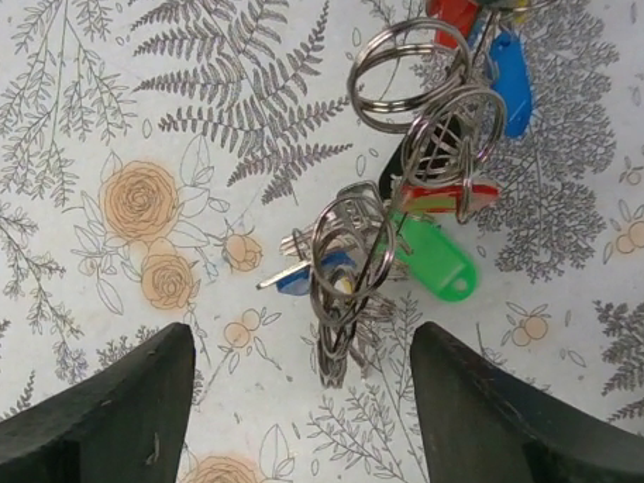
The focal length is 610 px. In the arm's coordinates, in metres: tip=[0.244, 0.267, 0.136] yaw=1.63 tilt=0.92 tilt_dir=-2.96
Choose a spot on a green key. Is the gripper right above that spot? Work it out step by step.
Green key: pixel (441, 266)
Spot straight below the gripper: (349, 310)
Offset right in the image ≈ 0.042 m
Offset up in the image ≈ 0.021 m
Image right, in the arm's axes = (cos(yaw), sin(yaw)) = (cos(1.63), sin(1.63)) = (-0.059, 0.998)
Image up, in the arm's axes = (-sin(yaw), cos(yaw)) = (-0.998, -0.059)
Move = offset right · image right + offset up · image up = 0.042 · (-0.059, 0.998) + 0.021 · (-0.998, -0.059) = (-0.023, 0.041) m
Goal = tip + move = (0.244, 0.267) + (-0.023, 0.041) = (0.221, 0.308) m
Distance to move = √((-0.023)² + 0.041²) = 0.047 m
Lined up (within 0.02 m)? 0.047 ≥ 0.02, so no
